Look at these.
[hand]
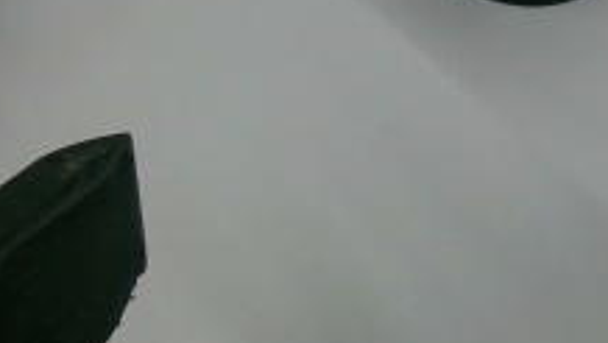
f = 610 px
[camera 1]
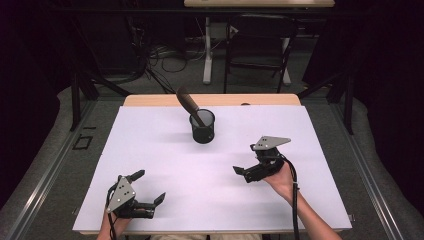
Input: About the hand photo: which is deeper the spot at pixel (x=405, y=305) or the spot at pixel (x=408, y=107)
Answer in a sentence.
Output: Between the spot at pixel (x=405, y=305) and the spot at pixel (x=408, y=107), the one lying at greater depth is the spot at pixel (x=408, y=107).
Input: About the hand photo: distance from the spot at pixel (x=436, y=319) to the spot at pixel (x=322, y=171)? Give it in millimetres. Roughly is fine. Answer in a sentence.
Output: The spot at pixel (x=436, y=319) and the spot at pixel (x=322, y=171) are 69 mm apart.
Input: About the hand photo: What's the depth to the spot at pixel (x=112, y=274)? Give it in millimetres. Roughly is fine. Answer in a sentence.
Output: Seen from the camera, the spot at pixel (x=112, y=274) lies at a depth of 83 mm.
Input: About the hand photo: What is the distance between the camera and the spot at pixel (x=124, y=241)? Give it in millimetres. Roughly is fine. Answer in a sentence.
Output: Along the camera's viewing axis, the spot at pixel (x=124, y=241) is 86 mm out.
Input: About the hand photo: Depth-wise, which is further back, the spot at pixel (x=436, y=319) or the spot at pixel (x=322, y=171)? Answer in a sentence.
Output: Measured from the camera, the farther of the spot at pixel (x=436, y=319) and the spot at pixel (x=322, y=171) is the spot at pixel (x=322, y=171).
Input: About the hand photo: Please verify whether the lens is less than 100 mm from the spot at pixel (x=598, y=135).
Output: no
